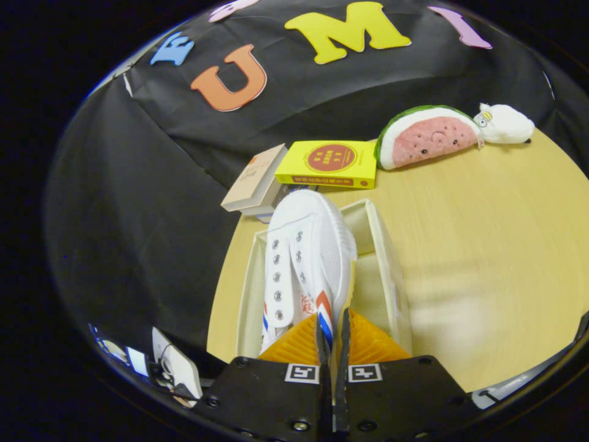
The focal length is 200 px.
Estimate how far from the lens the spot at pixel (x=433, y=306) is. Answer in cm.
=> 22.3 cm
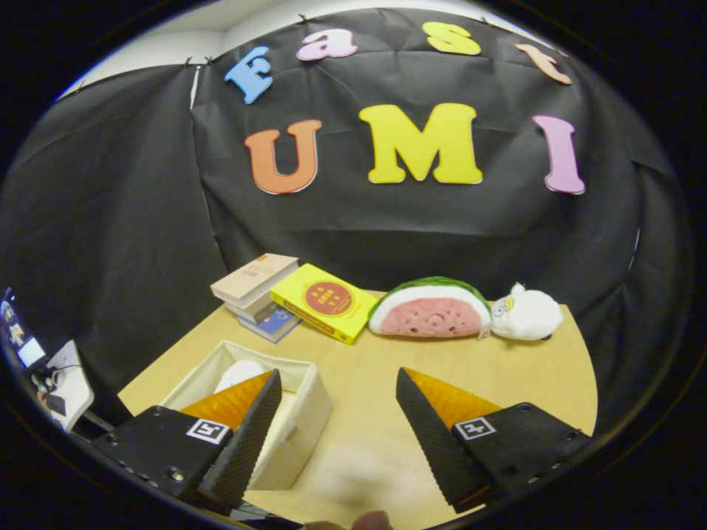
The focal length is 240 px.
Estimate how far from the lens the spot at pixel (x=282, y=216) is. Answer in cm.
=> 88.5 cm
